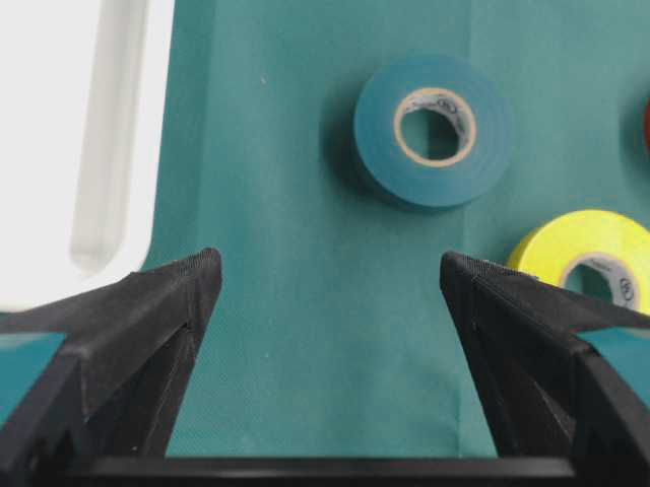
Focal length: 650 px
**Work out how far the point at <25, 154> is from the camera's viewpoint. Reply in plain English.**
It's roughly 27.9 centimetres from the lens.

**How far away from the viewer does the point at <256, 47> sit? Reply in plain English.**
29.8 centimetres.

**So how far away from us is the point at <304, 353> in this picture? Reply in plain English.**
Depth: 27.5 centimetres.

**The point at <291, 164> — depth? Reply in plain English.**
29.0 centimetres.

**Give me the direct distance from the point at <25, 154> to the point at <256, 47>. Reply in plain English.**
About 11.3 centimetres, straight-line.

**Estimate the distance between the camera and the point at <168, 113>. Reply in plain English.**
The depth is 28.8 centimetres.

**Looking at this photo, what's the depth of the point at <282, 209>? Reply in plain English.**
I'd say 28.6 centimetres.

